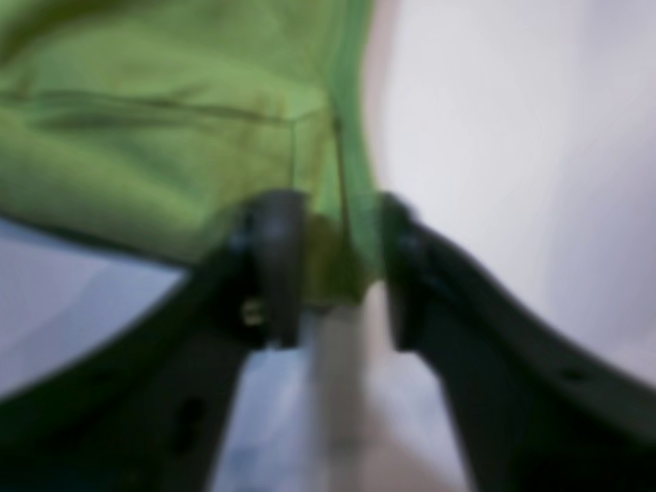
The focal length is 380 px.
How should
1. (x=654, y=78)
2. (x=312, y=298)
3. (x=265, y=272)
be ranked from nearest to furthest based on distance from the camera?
1. (x=265, y=272)
2. (x=312, y=298)
3. (x=654, y=78)

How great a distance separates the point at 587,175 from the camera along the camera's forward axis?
14.0 cm

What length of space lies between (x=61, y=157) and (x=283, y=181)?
60mm

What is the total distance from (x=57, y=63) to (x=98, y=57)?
1.1 cm

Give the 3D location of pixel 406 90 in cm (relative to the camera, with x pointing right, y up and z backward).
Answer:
(2.8, 5.4, -13.0)

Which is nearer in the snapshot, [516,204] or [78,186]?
[78,186]

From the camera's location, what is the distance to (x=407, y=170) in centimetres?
13.1

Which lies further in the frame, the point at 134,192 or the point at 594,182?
the point at 594,182

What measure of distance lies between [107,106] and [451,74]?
0.362ft

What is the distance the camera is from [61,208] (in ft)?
0.343

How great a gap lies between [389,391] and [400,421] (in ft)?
0.039

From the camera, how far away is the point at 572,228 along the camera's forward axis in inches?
5.50

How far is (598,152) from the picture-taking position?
0.462 feet

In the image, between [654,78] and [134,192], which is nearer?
[134,192]

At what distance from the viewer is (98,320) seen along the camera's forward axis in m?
0.117

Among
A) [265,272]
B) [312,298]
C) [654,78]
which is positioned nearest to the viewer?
[265,272]

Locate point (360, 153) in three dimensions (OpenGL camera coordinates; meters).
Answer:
(0.010, 0.029, -0.117)

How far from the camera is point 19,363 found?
0.115 metres

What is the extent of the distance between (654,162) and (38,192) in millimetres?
213

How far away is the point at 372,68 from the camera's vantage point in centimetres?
12.8

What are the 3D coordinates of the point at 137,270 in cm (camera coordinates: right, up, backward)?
(-5.7, -0.7, -11.4)

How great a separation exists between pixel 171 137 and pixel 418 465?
137mm

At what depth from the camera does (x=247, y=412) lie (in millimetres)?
125
